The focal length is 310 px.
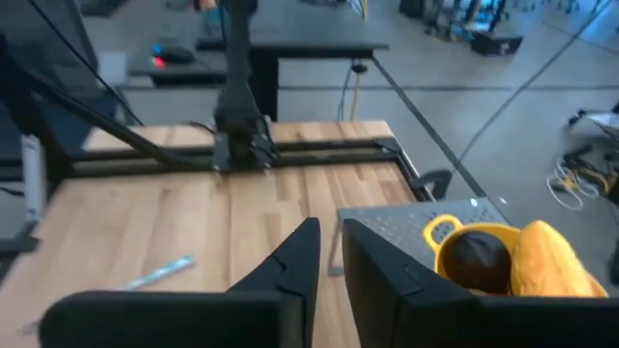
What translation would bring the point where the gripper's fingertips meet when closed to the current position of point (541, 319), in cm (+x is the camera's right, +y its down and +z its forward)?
(1.6, -0.2, -7.4)

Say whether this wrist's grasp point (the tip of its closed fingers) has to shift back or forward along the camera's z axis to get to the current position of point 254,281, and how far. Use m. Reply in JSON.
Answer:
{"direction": "back", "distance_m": 0.047}

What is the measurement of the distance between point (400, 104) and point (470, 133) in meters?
0.633

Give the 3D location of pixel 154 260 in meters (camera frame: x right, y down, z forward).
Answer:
(-0.254, 0.140, 0.520)

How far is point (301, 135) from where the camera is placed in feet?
2.686

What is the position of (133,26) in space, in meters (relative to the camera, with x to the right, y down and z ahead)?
(-2.010, -1.743, 3.615)

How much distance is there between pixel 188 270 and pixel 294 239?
1.593 feet

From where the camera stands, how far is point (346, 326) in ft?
1.517

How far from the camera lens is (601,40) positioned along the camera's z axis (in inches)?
180.05

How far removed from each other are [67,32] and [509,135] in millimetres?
2918

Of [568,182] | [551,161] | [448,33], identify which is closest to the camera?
[568,182]

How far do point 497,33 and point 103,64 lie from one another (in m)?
4.499

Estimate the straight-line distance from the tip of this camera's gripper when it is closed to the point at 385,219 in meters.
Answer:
0.325

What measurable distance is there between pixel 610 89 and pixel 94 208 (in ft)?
15.306

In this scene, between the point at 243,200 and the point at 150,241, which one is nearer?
the point at 150,241

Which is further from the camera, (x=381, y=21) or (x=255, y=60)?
(x=381, y=21)

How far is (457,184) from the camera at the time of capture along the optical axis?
80.67 inches

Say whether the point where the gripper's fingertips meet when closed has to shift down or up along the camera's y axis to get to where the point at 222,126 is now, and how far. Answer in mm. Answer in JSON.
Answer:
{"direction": "up", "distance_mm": 118}

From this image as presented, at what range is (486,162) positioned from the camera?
2250 millimetres

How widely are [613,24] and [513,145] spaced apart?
16.163 feet

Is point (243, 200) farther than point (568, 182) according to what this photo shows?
No

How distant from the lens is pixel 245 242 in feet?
1.839

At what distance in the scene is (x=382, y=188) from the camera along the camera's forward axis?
2.259ft

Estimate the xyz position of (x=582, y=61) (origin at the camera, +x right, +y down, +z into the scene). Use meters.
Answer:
(3.485, -1.453, 3.925)

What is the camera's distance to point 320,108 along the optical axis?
8.767 ft

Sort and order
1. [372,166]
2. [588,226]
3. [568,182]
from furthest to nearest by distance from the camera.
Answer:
[568,182] > [588,226] > [372,166]

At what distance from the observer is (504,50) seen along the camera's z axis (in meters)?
3.882
